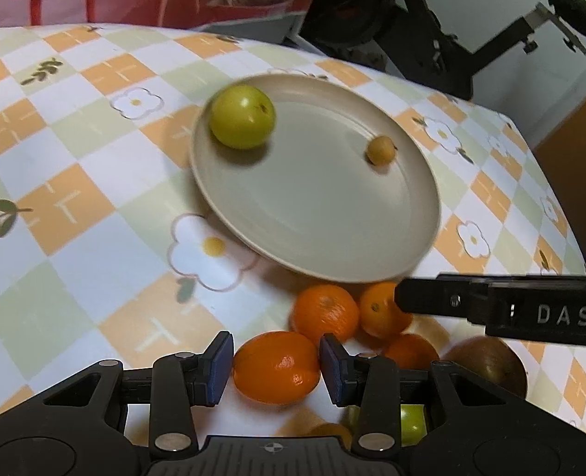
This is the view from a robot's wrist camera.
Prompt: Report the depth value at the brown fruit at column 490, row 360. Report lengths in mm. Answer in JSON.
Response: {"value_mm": 172}

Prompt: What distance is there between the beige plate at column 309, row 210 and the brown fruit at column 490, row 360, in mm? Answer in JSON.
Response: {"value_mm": 157}

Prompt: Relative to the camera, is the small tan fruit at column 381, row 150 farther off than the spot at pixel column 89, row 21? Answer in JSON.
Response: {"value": false}

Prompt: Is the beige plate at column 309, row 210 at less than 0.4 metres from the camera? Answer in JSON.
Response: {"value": true}

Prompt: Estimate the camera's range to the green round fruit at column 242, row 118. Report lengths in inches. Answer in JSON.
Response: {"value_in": 8.7}

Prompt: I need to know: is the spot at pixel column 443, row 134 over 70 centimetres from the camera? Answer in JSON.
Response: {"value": false}

